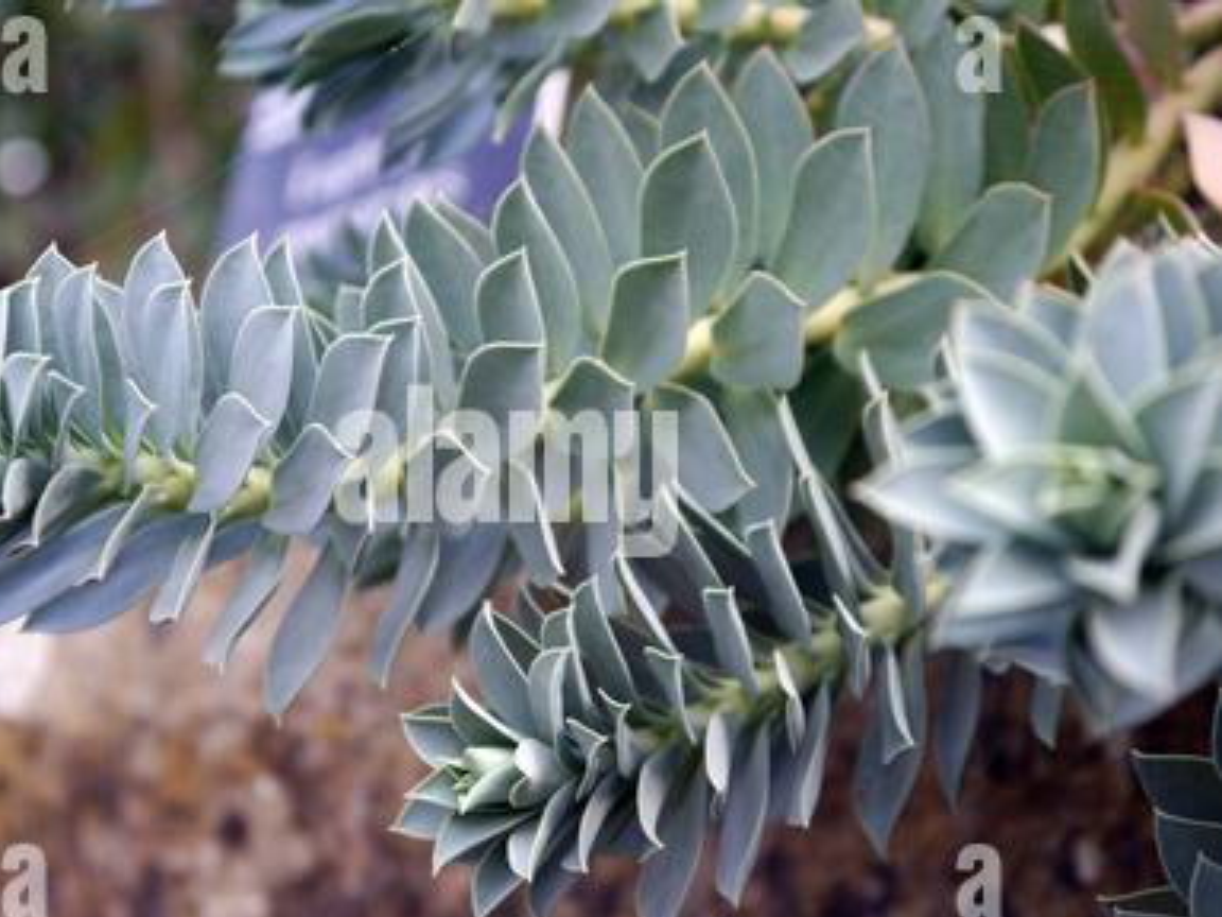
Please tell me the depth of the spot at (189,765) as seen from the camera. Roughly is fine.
Approximately 100 cm
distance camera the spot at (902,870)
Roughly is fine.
Approximately 85 cm
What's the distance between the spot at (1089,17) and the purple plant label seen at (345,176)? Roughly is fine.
Approximately 32 cm
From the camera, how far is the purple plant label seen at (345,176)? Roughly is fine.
Approximately 90 cm
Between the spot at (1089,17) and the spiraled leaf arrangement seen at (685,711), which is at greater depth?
The spot at (1089,17)
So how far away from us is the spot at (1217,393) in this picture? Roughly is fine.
Approximately 40 cm
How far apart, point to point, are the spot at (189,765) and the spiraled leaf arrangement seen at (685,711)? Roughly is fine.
Approximately 50 cm
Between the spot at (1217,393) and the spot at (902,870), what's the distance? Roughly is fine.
Approximately 47 cm
